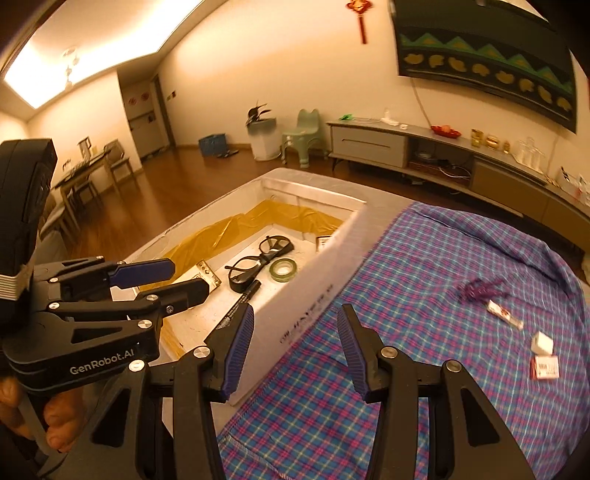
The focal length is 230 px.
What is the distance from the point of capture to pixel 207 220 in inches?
14.35

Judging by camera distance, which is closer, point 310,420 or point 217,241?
point 310,420

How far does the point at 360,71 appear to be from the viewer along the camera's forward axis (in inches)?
53.69

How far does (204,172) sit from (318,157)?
134.9 centimetres

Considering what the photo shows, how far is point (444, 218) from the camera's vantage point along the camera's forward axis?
0.427 metres

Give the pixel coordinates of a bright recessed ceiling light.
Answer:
(92, 48)

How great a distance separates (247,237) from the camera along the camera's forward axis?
1.480 feet

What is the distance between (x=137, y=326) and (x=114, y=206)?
10.995ft

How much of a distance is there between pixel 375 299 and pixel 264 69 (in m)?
2.623

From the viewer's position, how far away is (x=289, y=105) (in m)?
2.027

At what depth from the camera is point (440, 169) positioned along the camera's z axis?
1224 millimetres

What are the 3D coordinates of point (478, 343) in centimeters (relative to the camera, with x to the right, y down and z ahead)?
(26.2, 13.3, 22.4)

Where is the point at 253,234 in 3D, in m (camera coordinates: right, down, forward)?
(-0.086, -0.033, 0.460)

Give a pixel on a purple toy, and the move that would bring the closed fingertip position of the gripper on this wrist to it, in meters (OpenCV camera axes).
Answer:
(479, 288), offset (0.302, 0.027, 0.147)

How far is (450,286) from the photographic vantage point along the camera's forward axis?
0.298m

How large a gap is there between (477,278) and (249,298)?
38.7 cm

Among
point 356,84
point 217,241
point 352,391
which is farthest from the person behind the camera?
point 356,84

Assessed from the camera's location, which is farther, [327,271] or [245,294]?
[245,294]

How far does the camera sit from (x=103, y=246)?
1.593m
